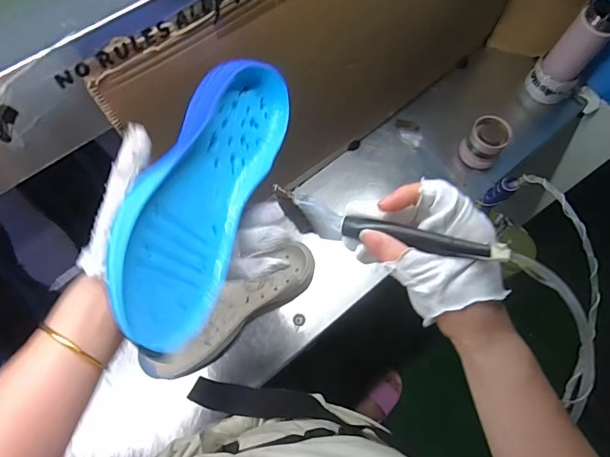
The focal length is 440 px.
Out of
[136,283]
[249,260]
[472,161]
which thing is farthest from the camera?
[472,161]

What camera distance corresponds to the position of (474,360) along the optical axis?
0.304 metres

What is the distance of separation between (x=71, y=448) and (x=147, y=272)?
451 mm

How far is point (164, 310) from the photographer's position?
343 millimetres

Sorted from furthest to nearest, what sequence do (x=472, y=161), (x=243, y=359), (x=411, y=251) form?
(x=472, y=161), (x=243, y=359), (x=411, y=251)

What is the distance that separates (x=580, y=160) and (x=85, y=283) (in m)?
0.988

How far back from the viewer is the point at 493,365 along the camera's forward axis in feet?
0.968

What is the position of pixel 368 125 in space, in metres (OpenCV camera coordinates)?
(0.113, -0.180, 0.774)

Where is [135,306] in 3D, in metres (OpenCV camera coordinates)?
(-0.125, 0.058, 0.328)

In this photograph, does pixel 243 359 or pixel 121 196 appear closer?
pixel 121 196

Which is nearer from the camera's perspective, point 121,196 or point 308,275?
point 121,196

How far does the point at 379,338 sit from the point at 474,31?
0.898 metres

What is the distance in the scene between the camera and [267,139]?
0.415 m

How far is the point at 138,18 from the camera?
33.5 centimetres

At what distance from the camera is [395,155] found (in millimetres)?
772

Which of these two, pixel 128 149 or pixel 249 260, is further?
pixel 249 260

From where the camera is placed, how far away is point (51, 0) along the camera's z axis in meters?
0.326

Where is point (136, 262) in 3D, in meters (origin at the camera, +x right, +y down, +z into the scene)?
(-0.125, 0.026, 0.334)

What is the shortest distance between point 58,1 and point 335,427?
409 mm

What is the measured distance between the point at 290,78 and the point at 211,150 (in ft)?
0.690

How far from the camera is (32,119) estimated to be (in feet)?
1.118

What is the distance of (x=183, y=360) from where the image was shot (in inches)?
24.14

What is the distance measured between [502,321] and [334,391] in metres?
1.202
